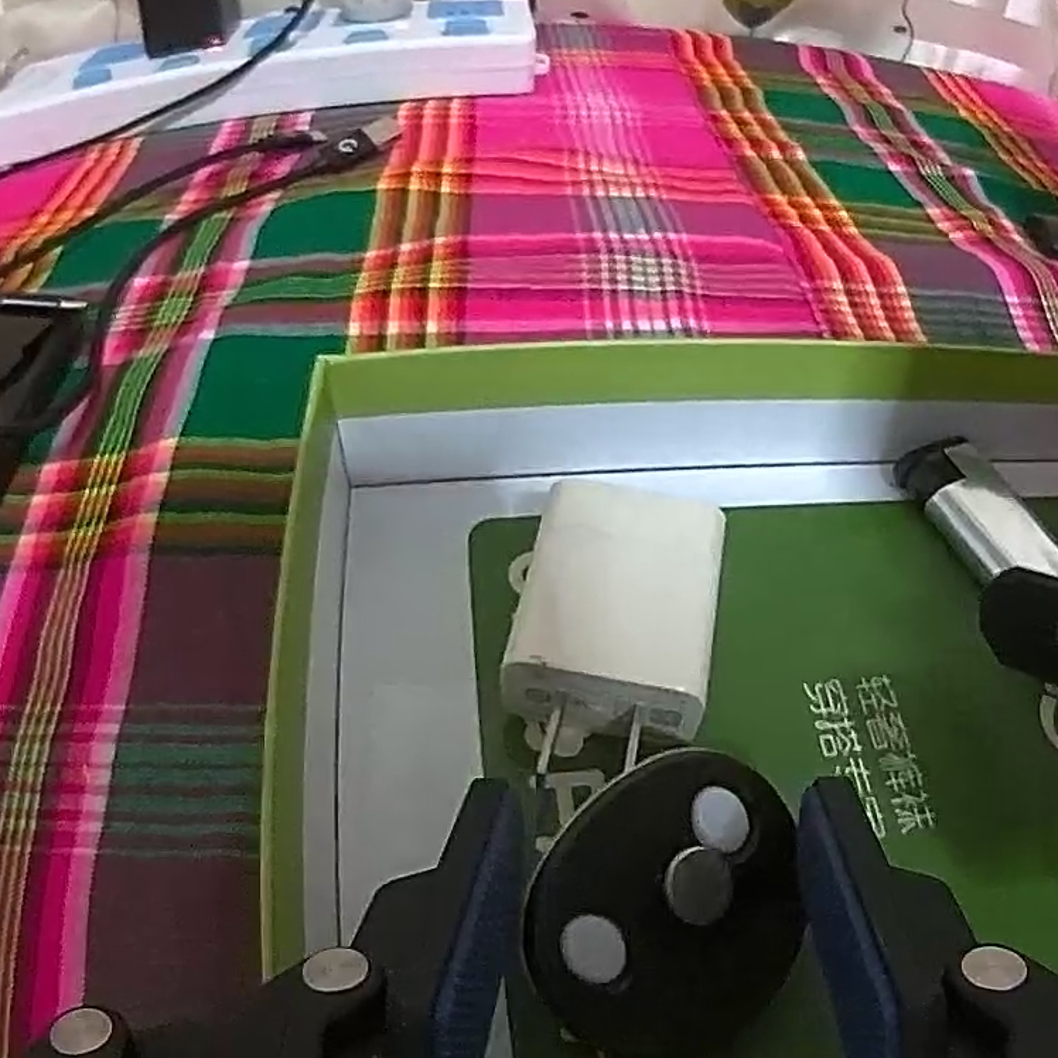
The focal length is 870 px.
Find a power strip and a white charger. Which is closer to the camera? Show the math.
Power strip: pixel (446, 47), depth ≈ 29.3 cm
White charger: pixel (611, 634), depth ≈ 13.6 cm
Comparison: 13.6 < 29.3
Answer: white charger
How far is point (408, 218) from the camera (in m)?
0.243
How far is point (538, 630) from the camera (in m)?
0.135
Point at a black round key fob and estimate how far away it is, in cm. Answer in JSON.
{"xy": [666, 915], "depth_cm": 11.0}
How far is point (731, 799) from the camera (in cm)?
11.8
